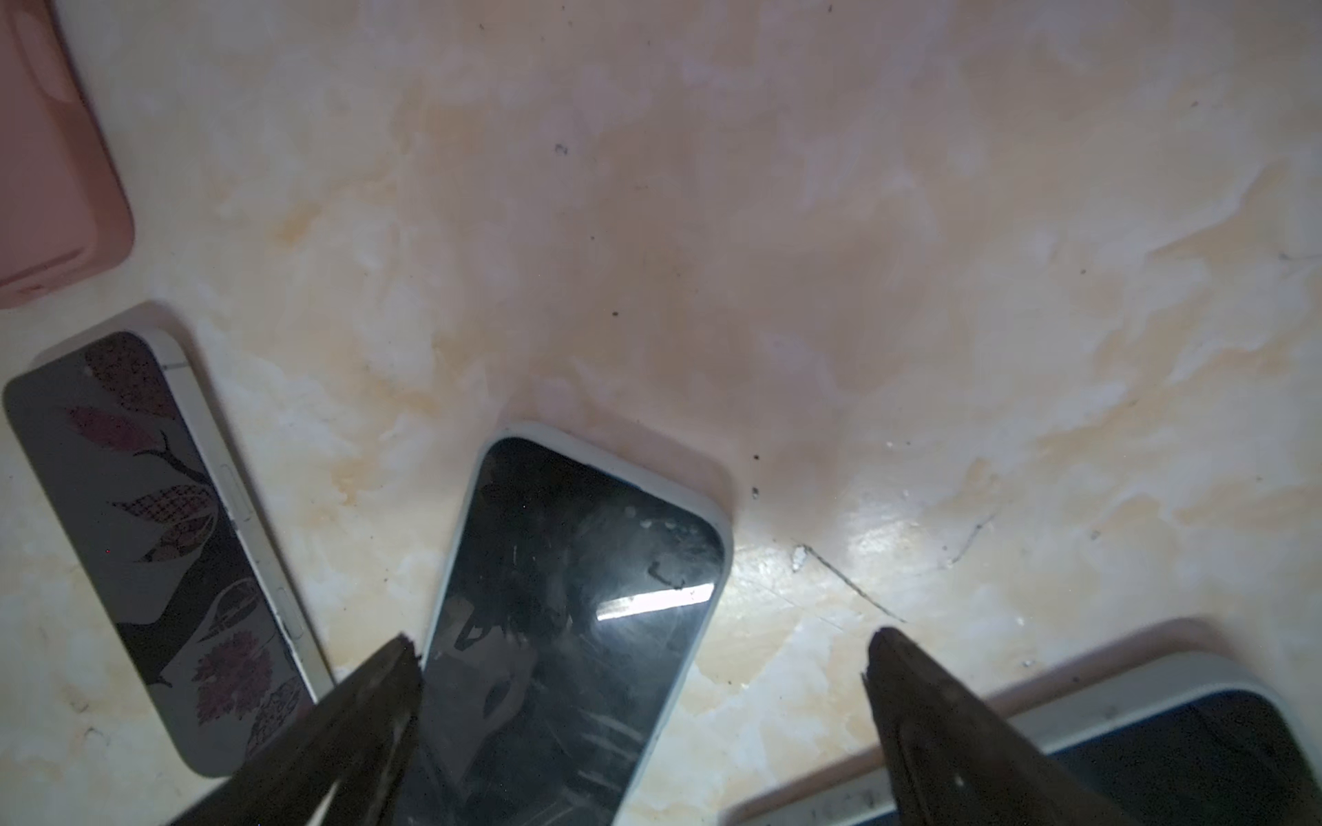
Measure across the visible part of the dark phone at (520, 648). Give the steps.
Actual span ≈ 7.3 cm
Edges: (435, 624), (673, 691)
Span in the image = sqrt((673 - 435)^2 + (691 - 624)^2) = 247 px
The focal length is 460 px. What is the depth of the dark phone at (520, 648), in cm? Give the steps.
Depth = focal length * actual span / span in the image = 460 * 7.3 / 247 = 13.6 cm
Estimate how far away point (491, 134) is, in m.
0.123
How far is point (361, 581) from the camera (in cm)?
15.4
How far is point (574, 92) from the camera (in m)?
0.118
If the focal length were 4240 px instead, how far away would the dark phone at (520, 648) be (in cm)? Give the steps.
Depth = focal length * actual span / span in the image = 4240 * 7.3 / 247 = 125.3 cm
